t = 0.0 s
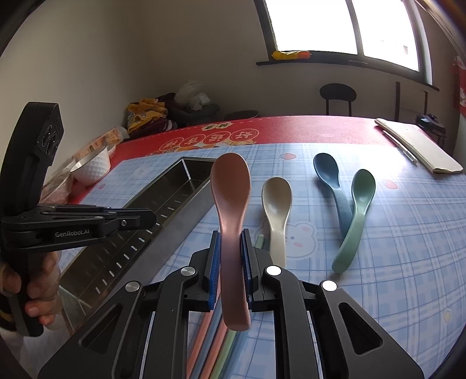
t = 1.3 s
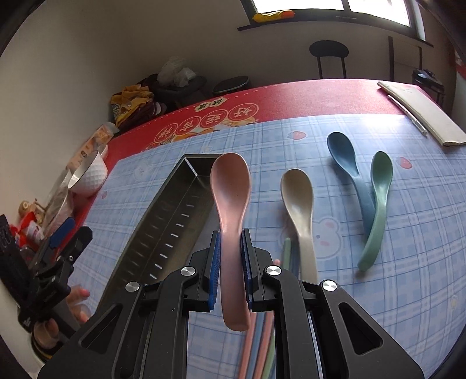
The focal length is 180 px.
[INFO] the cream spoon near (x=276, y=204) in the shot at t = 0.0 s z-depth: 20 centimetres.
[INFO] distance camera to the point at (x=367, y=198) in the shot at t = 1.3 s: 15 centimetres.
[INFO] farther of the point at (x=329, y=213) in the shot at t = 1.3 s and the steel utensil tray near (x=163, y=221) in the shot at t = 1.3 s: The steel utensil tray near (x=163, y=221) in the shot at t = 1.3 s.
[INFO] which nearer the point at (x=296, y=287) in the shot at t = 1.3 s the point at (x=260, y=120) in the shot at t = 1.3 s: The point at (x=296, y=287) in the shot at t = 1.3 s.
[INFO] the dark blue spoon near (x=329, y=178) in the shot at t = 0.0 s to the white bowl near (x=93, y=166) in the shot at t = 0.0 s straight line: 55 centimetres.
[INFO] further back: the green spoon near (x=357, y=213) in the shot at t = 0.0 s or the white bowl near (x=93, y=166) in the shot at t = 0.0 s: The white bowl.
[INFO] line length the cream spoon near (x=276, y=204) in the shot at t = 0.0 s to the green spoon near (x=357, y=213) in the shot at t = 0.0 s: 9 centimetres.
